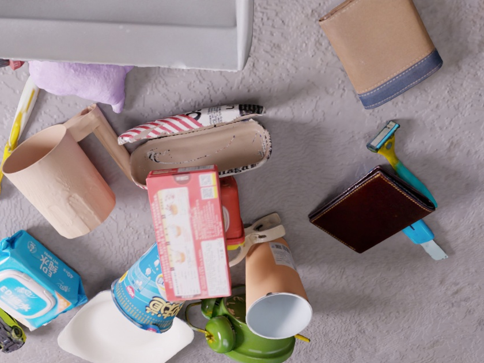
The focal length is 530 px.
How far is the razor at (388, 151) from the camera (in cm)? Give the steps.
Opposite edges: (367, 143), (437, 205)
Physical size parallel to the image plane ≈ 11.2 cm
Size in the image = √((437 − 367)² + (205 − 143)²) = 94 px
Depth = focal length × physical size ÷ size in the image = 530 × 11.2 ÷ 94 = 63.1 cm
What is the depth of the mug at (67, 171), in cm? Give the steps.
Opposite edges: (21, 193), (114, 131)
Physical size parallel to the image plane ≈ 12.7 cm
Size in the image = √((114 − 21)² + (193 − 131)²) = 112 px
Depth = focal length × physical size ÷ size in the image = 530 × 12.7 ÷ 112 = 60.1 cm
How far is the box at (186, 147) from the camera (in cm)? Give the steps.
Opposite edges: (129, 159), (268, 131)
Physical size parallel to the image plane ≈ 15.5 cm
Size in the image = √((268 − 129)² + (159 − 131)²) = 142 px
Depth = focal length × physical size ÷ size in the image = 530 × 15.5 ÷ 142 = 57.9 cm
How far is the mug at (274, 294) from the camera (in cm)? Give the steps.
Opposite edges: (281, 237), (281, 339)
Physical size parallel to the image plane ≈ 12.8 cm
Size in the image = 339 − 237 = 102 px
Depth = focal length × physical size ÷ size in the image = 530 × 12.8 ÷ 102 = 66.5 cm
